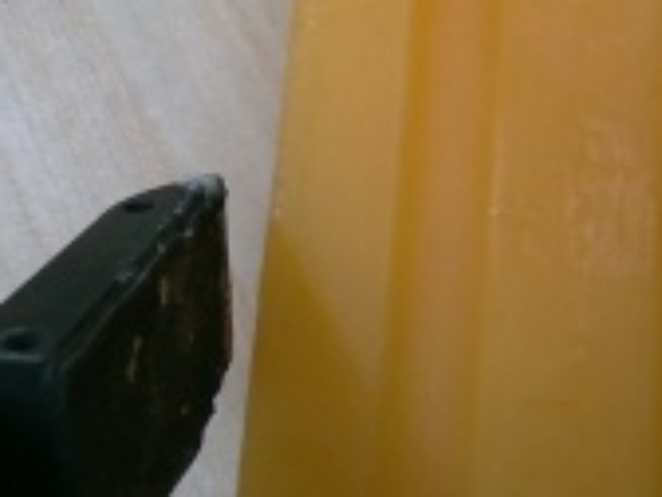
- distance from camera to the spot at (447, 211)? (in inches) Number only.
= 4.0
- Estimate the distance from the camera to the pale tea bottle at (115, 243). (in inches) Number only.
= can't see any pale tea bottle
